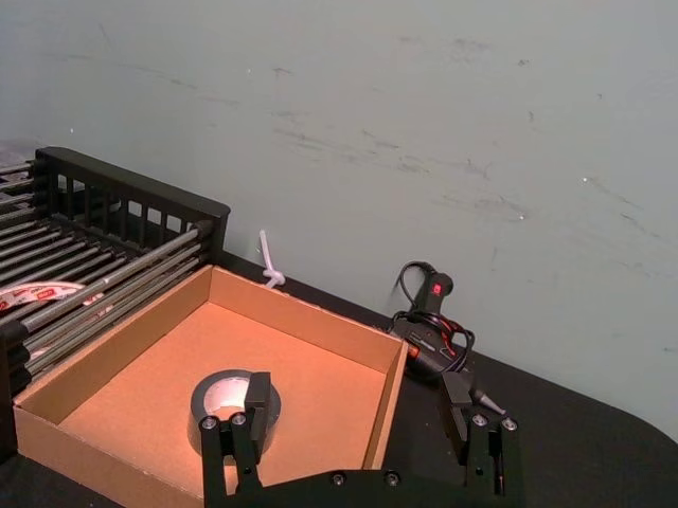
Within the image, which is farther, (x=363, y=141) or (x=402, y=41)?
(x=363, y=141)

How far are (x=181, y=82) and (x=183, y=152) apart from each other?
0.254 feet

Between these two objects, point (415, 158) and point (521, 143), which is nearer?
point (521, 143)

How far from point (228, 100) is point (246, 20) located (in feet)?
0.261

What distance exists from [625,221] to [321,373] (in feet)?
0.986

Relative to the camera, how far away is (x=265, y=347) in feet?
1.216

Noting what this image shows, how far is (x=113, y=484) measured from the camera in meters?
0.219

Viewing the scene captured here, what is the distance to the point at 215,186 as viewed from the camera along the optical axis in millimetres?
488

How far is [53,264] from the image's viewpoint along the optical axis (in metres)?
0.387

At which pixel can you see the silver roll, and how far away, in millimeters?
(197,403), 272 millimeters

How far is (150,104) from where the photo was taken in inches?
18.80

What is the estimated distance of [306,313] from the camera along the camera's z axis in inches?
14.99

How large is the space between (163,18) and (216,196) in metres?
0.193

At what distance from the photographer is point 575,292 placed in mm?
402

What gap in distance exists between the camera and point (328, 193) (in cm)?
44.6

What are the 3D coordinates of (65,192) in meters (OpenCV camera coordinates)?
(-0.291, -0.072, 0.436)

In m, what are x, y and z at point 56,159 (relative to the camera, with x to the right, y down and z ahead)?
(-0.282, -0.100, 0.410)

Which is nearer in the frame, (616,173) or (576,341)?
(616,173)
